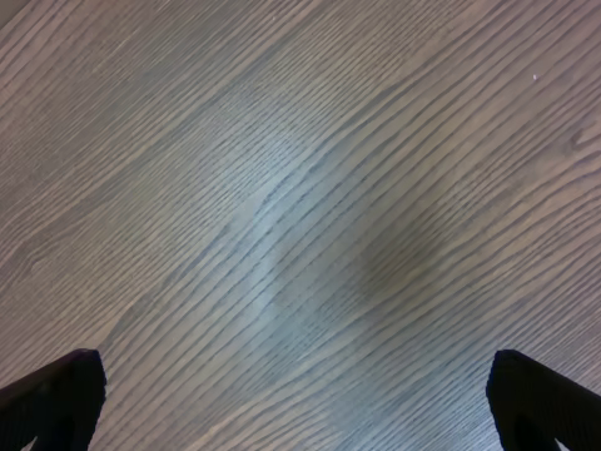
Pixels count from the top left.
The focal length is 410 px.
the spot at pixel 296,411 camera range (mm) = 325
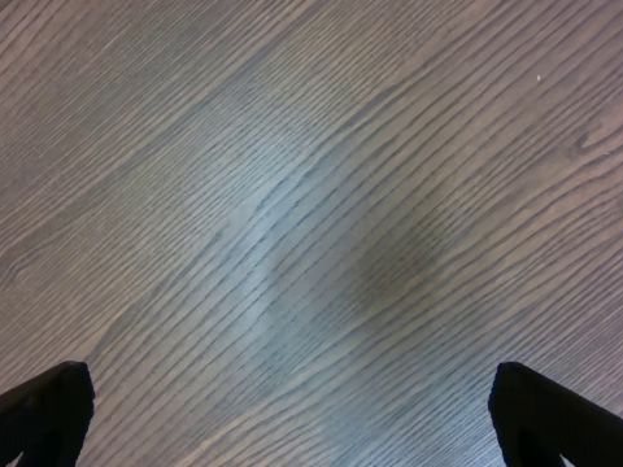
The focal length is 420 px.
the spot at pixel 1,378 camera range (mm) = 330
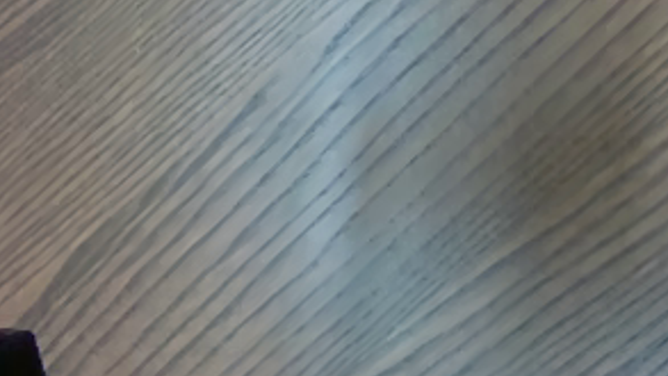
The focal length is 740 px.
the spot at pixel 133,60 camera range (mm) = 331
